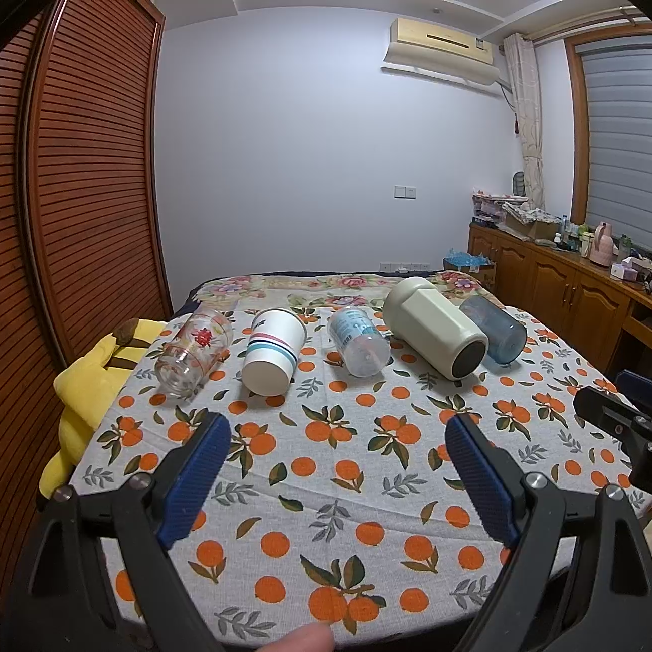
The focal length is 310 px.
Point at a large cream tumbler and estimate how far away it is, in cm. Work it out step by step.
Position in the image: (418, 315)
Edge pixels: (415, 349), (455, 305)
Size in pixels = sqrt((455 - 415)^2 + (349 - 305)^2) = 59 px
Physical size: about 7.3 cm
Depth = focal length * physical size / size in pixels = 310 * 7.3 / 59 = 38.4 cm
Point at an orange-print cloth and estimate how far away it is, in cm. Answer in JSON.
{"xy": [337, 512], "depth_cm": 20.2}
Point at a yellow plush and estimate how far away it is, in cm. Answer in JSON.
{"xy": [92, 381], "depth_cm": 40.9}
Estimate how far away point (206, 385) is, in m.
0.33
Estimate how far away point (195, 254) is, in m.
2.11
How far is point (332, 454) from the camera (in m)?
0.26
